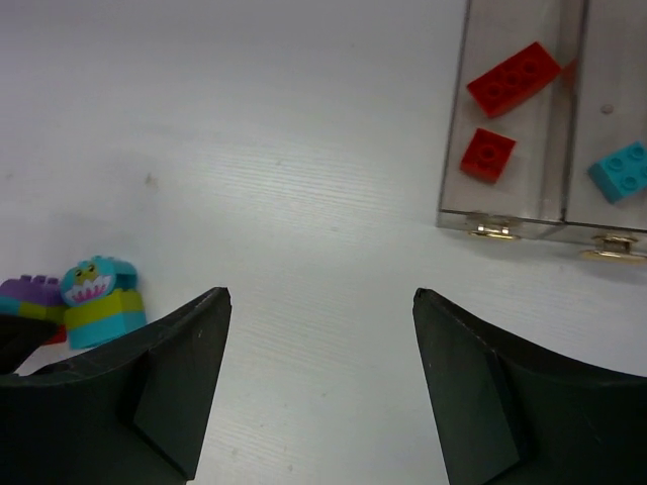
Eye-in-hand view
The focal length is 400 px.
If the image were flipped left-to-right, on which side of the purple lego seen at (38,290) would the red lego brick seen at (522,75) be, right or left?
A: left B: right
A: left
With a barrier placed midway between the red lego brick seen at (522,75) and the purple lego seen at (38,290), which side of it in the image, left or right, would the arm reach to grab the red lego brick seen at (522,75)?
A: left B: right
B: right
If the robot collected items in top-down order as shown in the photo, which of the purple lego seen at (38,290) or the red lego brick seen at (522,75) would be collected earlier?
A: the red lego brick B: the purple lego
A: the red lego brick
